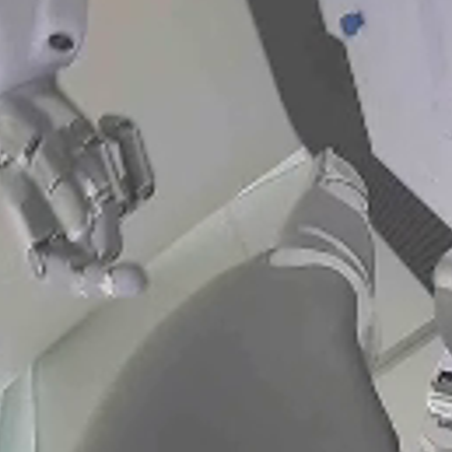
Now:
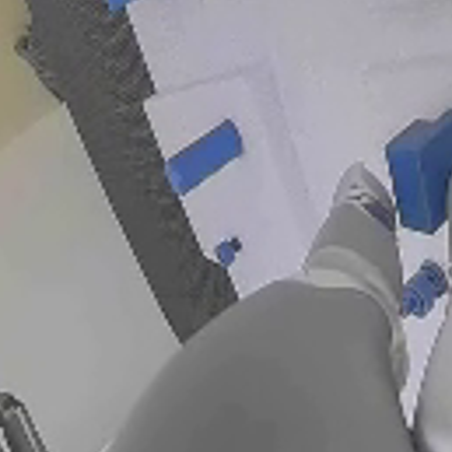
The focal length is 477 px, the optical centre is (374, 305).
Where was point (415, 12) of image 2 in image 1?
out of view
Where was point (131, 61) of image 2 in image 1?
out of view
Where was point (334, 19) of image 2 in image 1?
out of view
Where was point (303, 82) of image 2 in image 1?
out of view
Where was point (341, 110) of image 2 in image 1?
out of view
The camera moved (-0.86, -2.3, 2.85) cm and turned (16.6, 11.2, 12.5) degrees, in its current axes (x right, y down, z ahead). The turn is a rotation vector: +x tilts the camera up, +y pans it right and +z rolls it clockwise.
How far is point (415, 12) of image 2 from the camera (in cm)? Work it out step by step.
Match in image 1: out of view, so can't triangulate
Depth ≈ 12.6 cm
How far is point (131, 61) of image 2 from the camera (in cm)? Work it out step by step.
Match in image 1: out of view, so can't triangulate
Depth ≈ 29.8 cm
